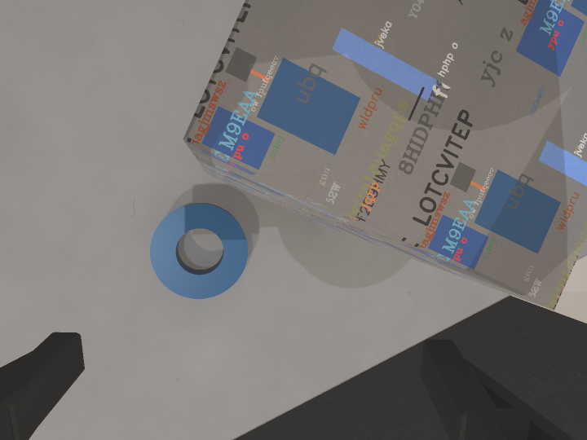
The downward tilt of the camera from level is 79°.
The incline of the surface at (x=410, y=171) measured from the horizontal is 0°.
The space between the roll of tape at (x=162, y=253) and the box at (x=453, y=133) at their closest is 1.8 cm.
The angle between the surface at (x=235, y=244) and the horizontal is 0°.
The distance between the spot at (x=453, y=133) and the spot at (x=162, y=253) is 23.7 cm.
